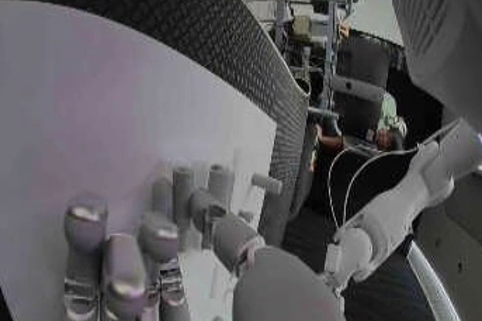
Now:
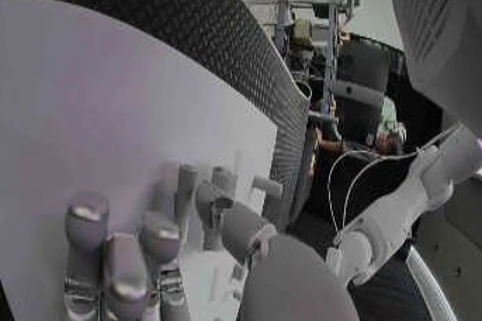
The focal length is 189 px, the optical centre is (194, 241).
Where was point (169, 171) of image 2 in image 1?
[167, 170]
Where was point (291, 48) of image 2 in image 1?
[290, 44]
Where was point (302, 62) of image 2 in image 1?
[302, 58]
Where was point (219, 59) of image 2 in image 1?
[217, 57]
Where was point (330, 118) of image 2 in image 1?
[330, 114]
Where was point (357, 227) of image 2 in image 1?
[357, 223]
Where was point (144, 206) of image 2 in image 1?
[143, 205]
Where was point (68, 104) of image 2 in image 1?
[64, 107]
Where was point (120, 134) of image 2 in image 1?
[117, 135]
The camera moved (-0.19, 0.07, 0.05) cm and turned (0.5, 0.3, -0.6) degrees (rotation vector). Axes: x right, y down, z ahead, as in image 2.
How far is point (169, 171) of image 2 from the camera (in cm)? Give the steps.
In image 1: (167, 170)
Lens distortion: too large to triangulate
Estimated depth: about 13.8 cm
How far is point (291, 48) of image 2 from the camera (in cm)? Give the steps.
In image 1: (290, 44)
Lens distortion: too large to triangulate
Estimated depth: about 92.6 cm
